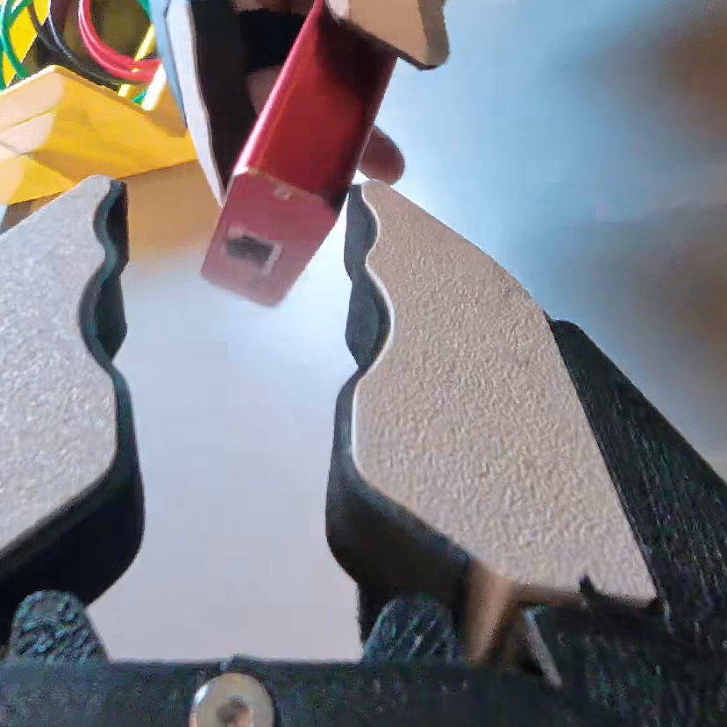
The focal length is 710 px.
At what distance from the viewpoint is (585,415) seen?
8.7 centimetres

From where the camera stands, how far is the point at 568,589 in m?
0.07

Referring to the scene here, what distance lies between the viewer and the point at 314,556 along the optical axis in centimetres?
24.9

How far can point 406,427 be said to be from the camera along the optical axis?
0.269 feet

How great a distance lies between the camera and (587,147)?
0.25m

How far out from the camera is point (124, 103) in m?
0.33

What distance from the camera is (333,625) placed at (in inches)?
9.30

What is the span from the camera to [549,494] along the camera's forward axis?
7.8 cm

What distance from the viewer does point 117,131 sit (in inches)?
14.37

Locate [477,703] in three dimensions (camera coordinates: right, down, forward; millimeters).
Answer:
(7, 23, 58)
